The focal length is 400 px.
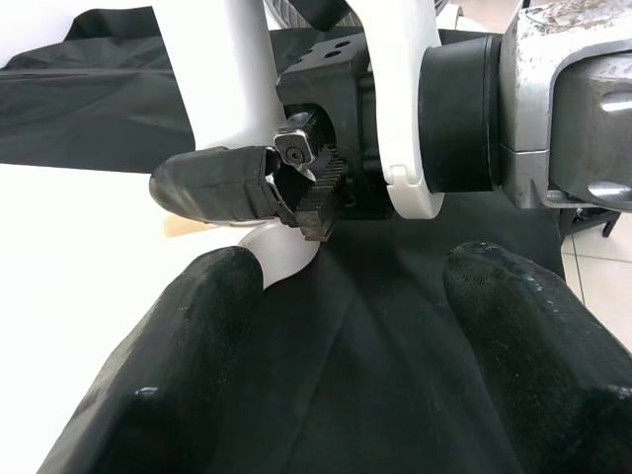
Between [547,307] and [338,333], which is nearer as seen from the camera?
[547,307]

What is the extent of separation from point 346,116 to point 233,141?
0.179 ft

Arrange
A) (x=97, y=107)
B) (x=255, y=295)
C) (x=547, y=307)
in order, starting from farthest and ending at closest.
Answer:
(x=97, y=107) > (x=255, y=295) > (x=547, y=307)

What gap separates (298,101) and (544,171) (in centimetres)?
7.5

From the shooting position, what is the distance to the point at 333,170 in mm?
130

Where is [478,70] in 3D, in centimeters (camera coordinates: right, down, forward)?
(4.2, -4.4, 10.6)

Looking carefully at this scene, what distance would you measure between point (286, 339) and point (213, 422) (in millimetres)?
107

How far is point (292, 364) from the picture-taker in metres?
0.164

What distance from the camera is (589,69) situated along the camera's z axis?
3.60 inches

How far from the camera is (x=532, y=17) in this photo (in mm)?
96

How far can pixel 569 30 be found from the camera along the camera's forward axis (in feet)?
0.298

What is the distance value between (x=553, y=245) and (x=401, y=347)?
9.6cm

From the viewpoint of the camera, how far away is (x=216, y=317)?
72mm

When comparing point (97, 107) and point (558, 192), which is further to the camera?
point (97, 107)

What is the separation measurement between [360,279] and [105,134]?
10.43 inches

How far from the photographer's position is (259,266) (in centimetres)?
10.4

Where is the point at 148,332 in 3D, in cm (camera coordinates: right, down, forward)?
(-2.7, 1.6, 6.3)

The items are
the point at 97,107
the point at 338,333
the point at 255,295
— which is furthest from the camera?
the point at 97,107

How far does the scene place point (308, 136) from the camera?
11.9 cm

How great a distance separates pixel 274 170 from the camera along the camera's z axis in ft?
0.433

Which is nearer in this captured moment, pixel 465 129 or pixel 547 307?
pixel 547 307

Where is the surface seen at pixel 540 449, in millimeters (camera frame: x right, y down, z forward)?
(35, 34, 63)
